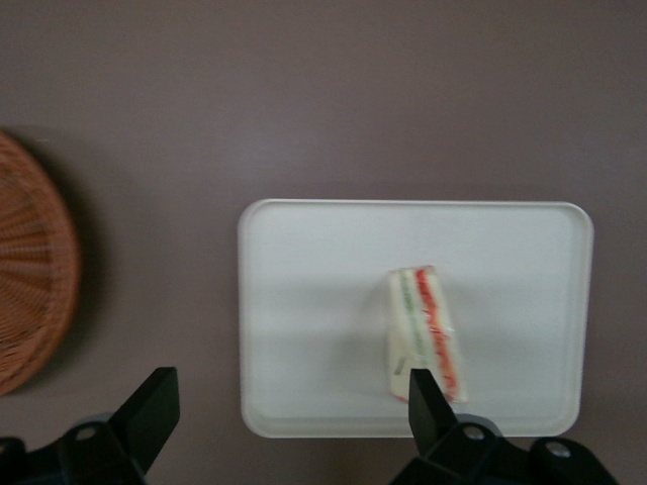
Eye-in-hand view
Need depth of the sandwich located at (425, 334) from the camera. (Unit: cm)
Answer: 39.0 cm
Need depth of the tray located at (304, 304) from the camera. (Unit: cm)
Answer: 43.1 cm
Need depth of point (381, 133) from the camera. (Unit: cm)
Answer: 41.8 cm
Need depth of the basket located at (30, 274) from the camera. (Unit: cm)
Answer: 40.7 cm
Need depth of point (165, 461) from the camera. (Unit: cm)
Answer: 44.4 cm
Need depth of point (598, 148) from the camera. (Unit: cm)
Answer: 42.5 cm
